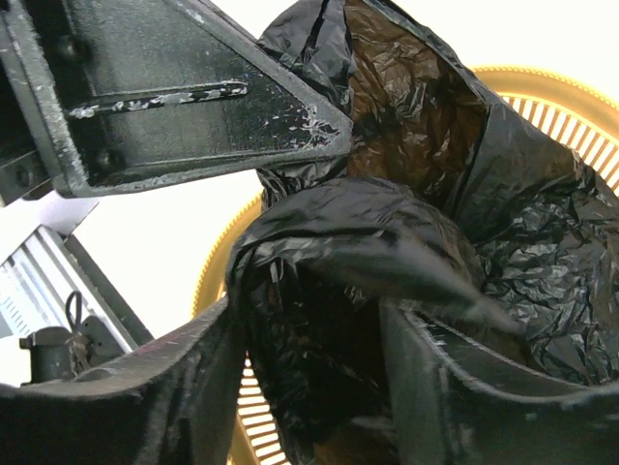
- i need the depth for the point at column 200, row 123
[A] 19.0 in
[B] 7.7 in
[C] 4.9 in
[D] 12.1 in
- C
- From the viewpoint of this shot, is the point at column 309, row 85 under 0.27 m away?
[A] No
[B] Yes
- B
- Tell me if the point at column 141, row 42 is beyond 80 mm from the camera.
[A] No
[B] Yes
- B
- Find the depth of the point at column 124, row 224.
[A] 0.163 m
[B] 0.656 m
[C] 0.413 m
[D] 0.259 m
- B
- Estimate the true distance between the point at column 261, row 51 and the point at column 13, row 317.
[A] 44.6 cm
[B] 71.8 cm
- B
